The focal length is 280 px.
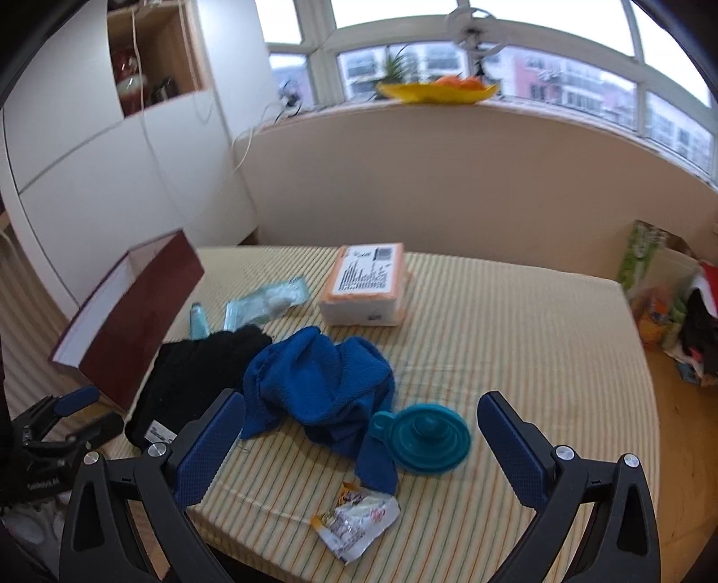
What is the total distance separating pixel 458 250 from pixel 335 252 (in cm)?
38.9

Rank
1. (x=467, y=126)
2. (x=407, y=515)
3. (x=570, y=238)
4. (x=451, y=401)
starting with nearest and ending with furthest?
(x=407, y=515) → (x=451, y=401) → (x=467, y=126) → (x=570, y=238)

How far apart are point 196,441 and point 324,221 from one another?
2.479 ft

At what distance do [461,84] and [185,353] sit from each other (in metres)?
0.700

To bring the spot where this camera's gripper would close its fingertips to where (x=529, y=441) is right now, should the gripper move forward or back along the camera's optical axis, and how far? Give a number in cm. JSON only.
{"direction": "back", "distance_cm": 6.2}

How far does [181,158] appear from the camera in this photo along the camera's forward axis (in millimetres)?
530

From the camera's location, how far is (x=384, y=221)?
697mm

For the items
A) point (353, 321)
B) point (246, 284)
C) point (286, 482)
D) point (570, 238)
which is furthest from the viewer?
point (570, 238)

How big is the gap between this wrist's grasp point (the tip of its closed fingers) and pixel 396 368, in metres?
0.138

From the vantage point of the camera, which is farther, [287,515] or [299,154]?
[299,154]

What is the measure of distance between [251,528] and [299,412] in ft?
0.388

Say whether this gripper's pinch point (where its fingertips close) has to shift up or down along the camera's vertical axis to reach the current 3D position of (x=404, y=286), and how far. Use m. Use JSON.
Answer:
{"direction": "up", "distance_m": 0.066}

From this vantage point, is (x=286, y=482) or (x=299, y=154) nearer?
(x=286, y=482)

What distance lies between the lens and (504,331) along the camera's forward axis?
266 mm

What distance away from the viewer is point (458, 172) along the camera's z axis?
0.536m

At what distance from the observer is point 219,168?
656mm

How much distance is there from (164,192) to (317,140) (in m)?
0.412

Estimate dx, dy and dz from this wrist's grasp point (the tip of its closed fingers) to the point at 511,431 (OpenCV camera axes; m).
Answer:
(0.048, 0.003, -0.055)

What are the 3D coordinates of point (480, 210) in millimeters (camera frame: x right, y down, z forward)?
(282, -233, 580)

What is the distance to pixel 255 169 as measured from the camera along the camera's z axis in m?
0.704

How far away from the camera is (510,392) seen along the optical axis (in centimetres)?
21.8

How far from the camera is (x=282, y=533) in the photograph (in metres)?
0.161

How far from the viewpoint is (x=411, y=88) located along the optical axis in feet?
1.477

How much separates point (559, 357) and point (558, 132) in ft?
1.592

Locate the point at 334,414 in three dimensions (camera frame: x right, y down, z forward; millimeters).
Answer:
(-19, 77, 193)

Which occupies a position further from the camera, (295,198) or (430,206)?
(295,198)

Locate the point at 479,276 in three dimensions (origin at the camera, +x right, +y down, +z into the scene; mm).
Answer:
(154, -42, 332)
